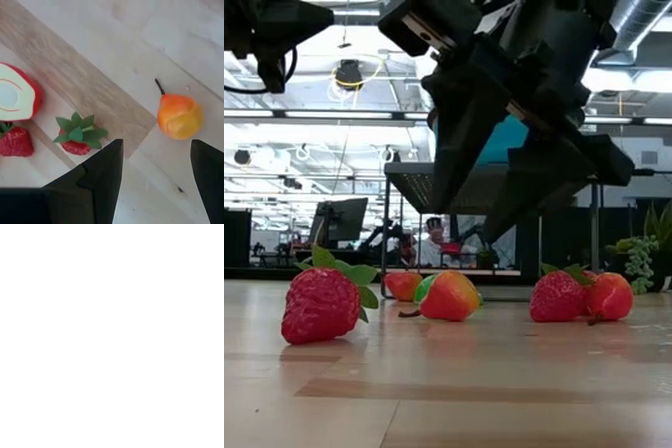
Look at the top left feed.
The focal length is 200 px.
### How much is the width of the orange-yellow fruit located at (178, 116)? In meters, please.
I'd estimate 0.031 m.

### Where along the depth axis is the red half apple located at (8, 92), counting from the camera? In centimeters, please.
That's 18.7 cm.

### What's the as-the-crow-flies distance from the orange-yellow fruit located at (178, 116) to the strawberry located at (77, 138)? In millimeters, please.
About 81 mm.

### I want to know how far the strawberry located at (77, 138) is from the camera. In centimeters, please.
15.9 cm, roughly.

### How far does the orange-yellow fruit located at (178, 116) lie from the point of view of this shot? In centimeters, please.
It's roughly 13.2 cm from the lens.

